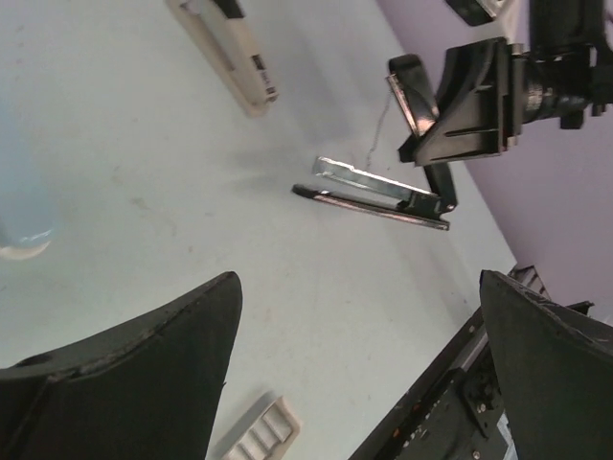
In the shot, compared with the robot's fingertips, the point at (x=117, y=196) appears higher.
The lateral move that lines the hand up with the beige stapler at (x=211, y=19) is 0.15 m to the left.
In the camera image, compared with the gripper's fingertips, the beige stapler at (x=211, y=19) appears higher.
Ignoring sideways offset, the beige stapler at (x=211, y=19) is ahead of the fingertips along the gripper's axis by 0.34 m.
